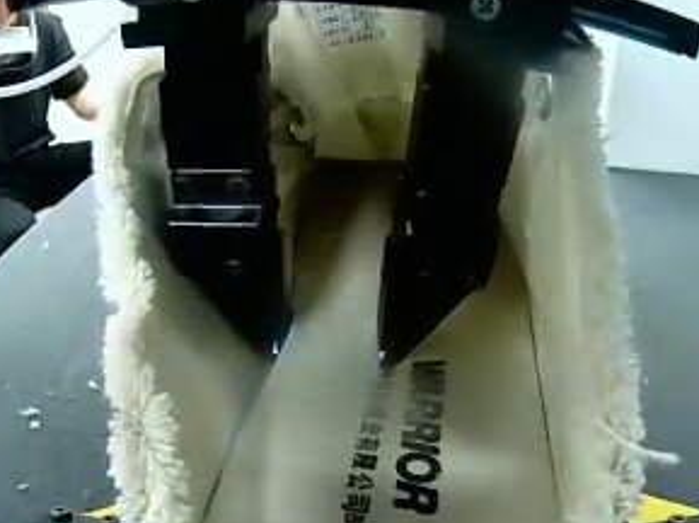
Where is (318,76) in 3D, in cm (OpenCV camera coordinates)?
(-1.1, -6.1, 16.0)

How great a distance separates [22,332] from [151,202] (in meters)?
0.129

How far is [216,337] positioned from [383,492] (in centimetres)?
5.2

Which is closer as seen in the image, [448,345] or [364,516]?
[364,516]

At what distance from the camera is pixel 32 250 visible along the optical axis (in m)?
0.251

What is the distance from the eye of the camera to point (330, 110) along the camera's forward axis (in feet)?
0.561

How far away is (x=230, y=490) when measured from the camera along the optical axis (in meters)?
0.091

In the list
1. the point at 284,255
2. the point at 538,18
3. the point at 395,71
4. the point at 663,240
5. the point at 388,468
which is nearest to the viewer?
the point at 538,18

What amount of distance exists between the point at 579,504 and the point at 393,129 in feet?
0.470

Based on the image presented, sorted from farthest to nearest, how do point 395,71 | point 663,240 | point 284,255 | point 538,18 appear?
point 663,240 → point 395,71 → point 284,255 → point 538,18

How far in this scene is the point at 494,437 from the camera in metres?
0.100

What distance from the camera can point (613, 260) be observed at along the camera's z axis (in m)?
0.075

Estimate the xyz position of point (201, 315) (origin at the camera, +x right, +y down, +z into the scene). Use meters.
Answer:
(-0.034, 0.012, 0.113)

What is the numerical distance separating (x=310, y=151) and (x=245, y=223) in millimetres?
83

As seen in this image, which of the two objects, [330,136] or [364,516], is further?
[330,136]

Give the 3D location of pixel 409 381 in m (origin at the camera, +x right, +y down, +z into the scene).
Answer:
(0.014, 0.028, 0.116)

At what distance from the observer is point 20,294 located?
8.26 inches

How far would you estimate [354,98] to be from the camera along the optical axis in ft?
0.549

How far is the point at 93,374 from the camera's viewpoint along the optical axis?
0.523 ft

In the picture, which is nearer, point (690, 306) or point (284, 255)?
point (284, 255)

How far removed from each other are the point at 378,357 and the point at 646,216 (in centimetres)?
21.4

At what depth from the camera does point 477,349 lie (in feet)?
0.400

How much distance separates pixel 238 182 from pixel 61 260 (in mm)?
183
